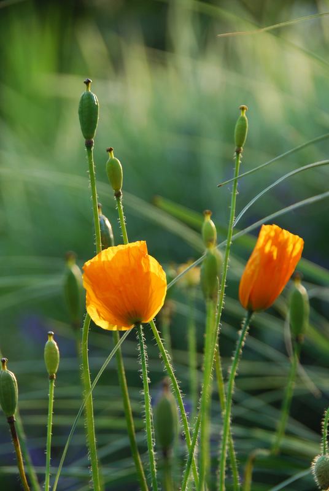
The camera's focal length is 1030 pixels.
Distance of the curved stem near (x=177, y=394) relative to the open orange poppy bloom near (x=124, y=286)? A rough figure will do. Straight line: 50 millimeters.
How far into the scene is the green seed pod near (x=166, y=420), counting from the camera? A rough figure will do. The depth is 412 millimeters.
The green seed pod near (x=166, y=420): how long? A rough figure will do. Around 30 millimeters, longest side.
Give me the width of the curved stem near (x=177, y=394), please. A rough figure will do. It's about 2 millimeters across.
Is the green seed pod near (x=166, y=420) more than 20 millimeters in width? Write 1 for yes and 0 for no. 0
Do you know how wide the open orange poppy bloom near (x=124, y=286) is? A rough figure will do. 40 millimeters, roughly.
